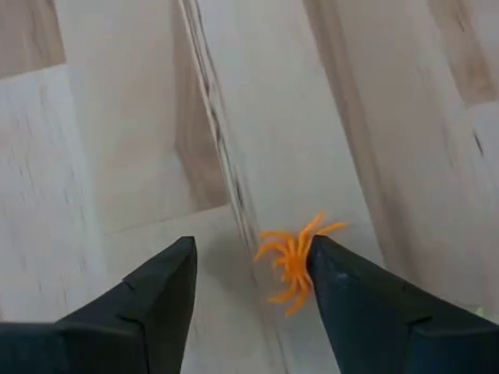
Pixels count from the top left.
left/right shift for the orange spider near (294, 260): right: 0.011m
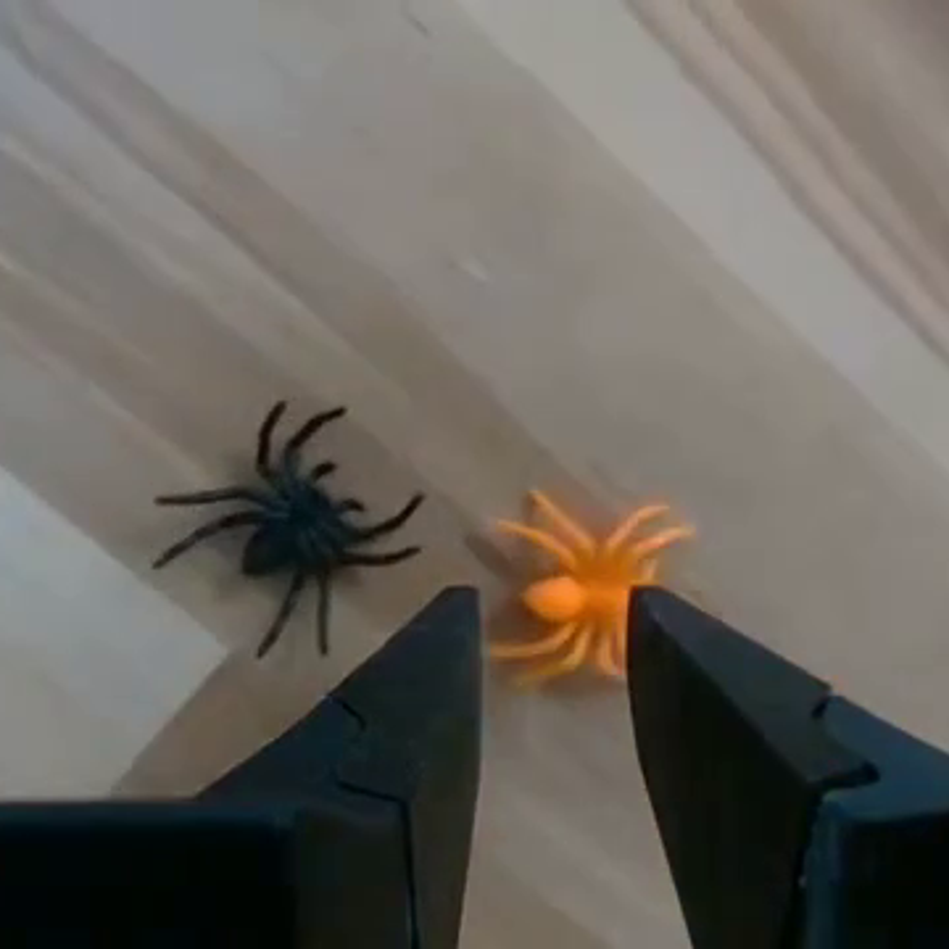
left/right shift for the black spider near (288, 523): left: 0.038m
